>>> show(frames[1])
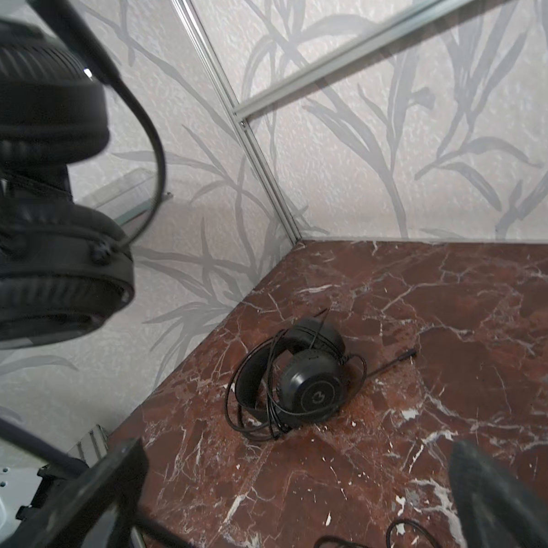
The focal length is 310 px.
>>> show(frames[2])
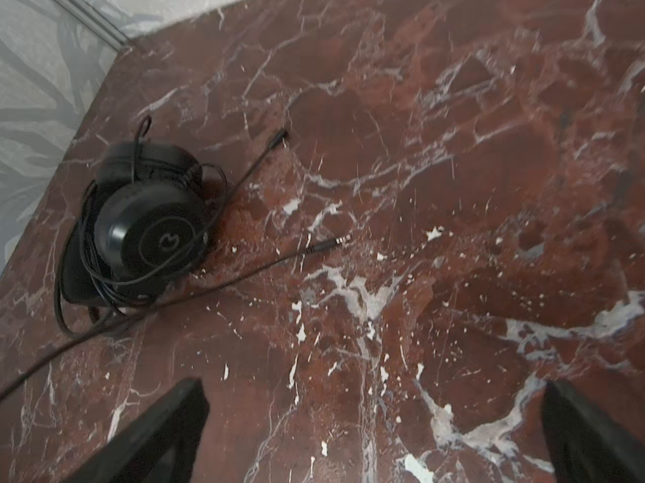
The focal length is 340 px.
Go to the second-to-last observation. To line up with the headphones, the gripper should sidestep left.
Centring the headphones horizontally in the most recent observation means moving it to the right.
